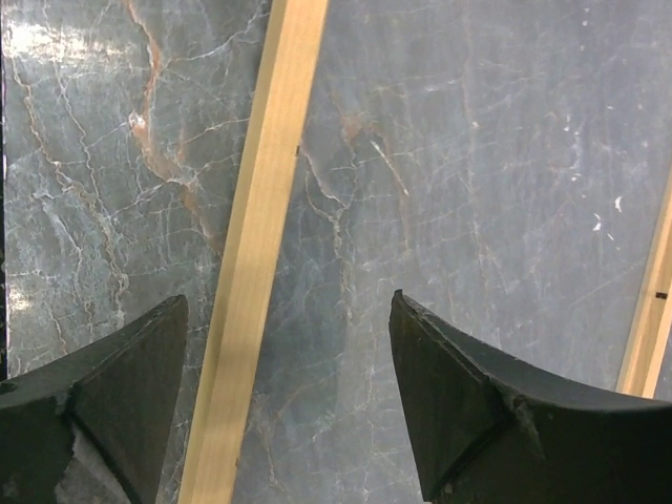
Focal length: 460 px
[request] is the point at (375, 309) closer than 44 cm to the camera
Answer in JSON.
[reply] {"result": true}
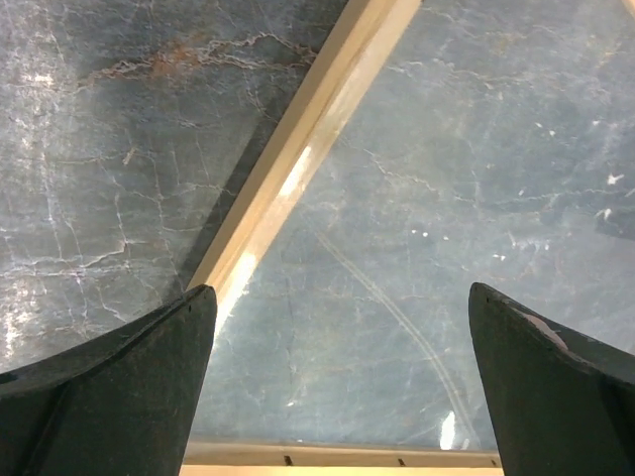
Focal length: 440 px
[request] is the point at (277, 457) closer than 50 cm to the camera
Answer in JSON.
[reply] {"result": true}
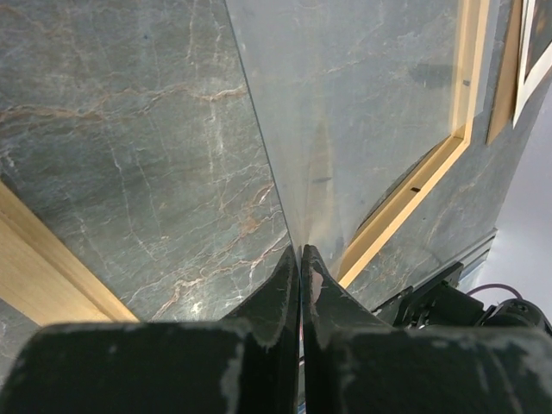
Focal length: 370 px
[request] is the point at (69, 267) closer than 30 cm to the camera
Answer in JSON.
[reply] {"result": true}
